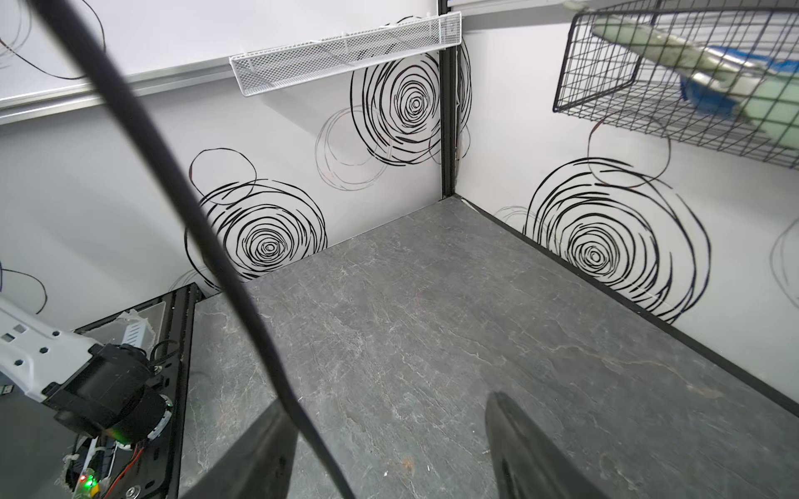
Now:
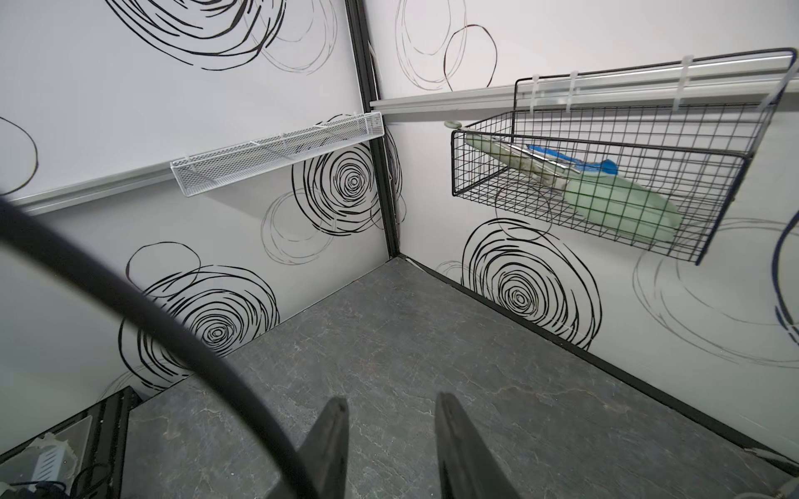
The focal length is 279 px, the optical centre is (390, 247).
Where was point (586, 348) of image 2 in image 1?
[670, 321]
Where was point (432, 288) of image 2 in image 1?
[489, 233]
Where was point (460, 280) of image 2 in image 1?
[521, 228]
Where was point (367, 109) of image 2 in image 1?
[443, 10]
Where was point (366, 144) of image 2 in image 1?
[435, 57]
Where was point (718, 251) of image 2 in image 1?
out of view
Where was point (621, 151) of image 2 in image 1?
out of view
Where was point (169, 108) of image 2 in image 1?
out of view
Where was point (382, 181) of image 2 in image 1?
[448, 106]
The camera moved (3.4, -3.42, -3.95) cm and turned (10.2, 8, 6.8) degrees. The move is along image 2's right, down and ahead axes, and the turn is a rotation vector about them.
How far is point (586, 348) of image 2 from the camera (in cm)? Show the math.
Match in image 1: (670, 321)
Lens distortion: small
Corrected for the turn = (670, 321) rotated by (-10.2, -8, -6.8) degrees = (621, 334)
Disparity in x = 621 - 586 = 35 px
Pixels from centre = 621 - 390 = 231 px
Depth = (focal length * move right - pixels from centre * move ahead) / disparity = (279 * 3.4 - 231 * (-3.95)) / 35 = (948.6 - (-912.45)) / 35 = 1861.05 / 35 = 53.2 cm
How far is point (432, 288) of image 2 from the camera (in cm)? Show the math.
Match in image 1: (489, 233)
Lens distortion: small
Corrected for the turn = (489, 233) rotated by (-10.2, -8, -6.8) degrees = (448, 273)
Disparity in x = 448 - 432 = 16 px
Pixels from centre = 448 - 390 = 58 px
Depth = (focal length * move right - pixels from centre * move ahead) / disparity = (279 * 3.4 - 58 * (-3.95)) / 16 = (948.6 - (-229.1)) / 16 = 1177.7 / 16 = 73.6 cm
